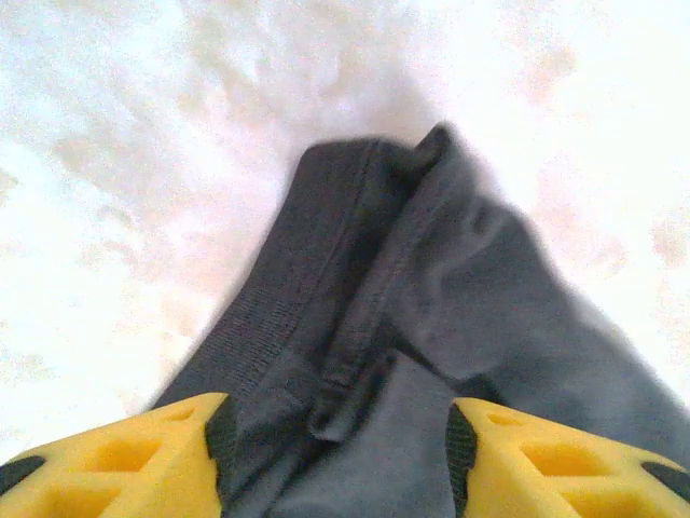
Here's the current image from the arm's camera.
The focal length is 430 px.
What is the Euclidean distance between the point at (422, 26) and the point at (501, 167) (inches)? 2.7
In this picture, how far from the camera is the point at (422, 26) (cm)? 17.2
